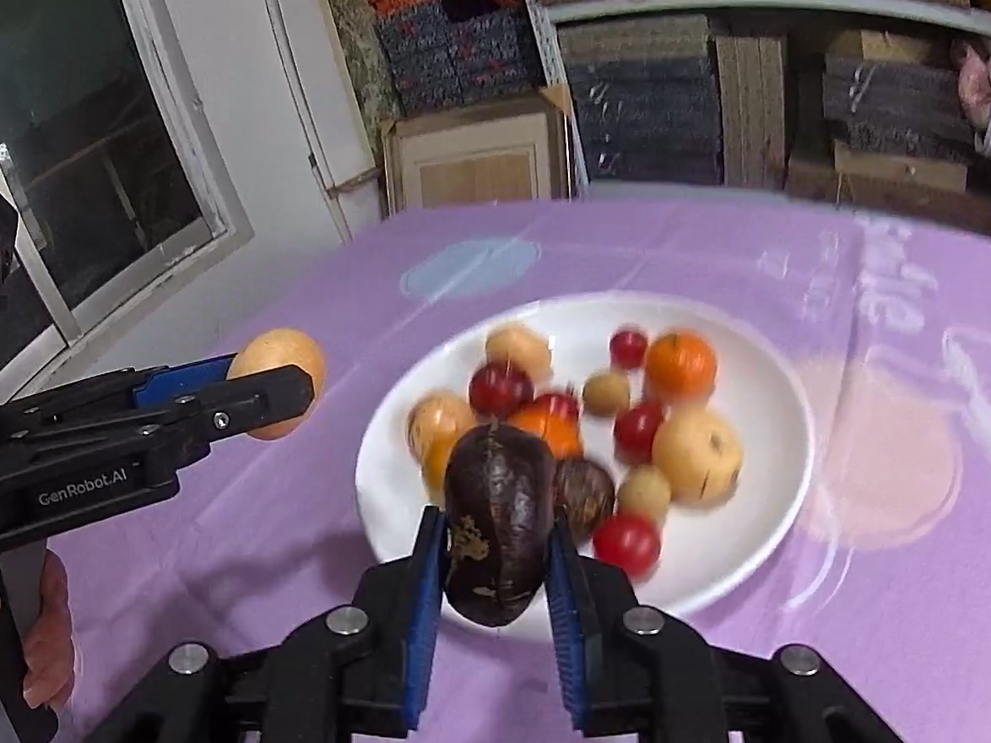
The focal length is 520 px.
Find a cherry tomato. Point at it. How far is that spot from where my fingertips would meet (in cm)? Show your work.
Where the fingertips would meet: pixel (496, 537), depth ~ 12.9 cm
Cherry tomato: pixel (501, 385), depth ~ 31.6 cm
Forward = object depth - fingertip depth = 31.6 - 12.9 = 18.7 cm
Right of the fingertips ~ 0.5 cm
Down from the fingertips ~ -4.2 cm
Total distance = sqrt(forward**2 + right**2 + down**2) = sqrt(18.7**2 + 0.5**2 + (-4.2)**2) = 19.2 cm
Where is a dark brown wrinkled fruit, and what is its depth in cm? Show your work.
Location: (497, 480)
Opposite edges: (449, 524), (552, 526)
Apparent size = sqrt((552 - 449)**2 + (526 - 524)**2) = 103 px
Real size ~ 2.1 cm
Depth = focal length * real size / apparent size = 520 * 2.1 / 103 = 10.6 cm
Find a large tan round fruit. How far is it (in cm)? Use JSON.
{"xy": [281, 347], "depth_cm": 18.0}
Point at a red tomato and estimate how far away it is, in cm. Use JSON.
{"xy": [624, 541], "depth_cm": 21.8}
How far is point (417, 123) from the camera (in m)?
1.453
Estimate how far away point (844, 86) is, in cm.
80.8
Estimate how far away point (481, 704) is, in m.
0.207
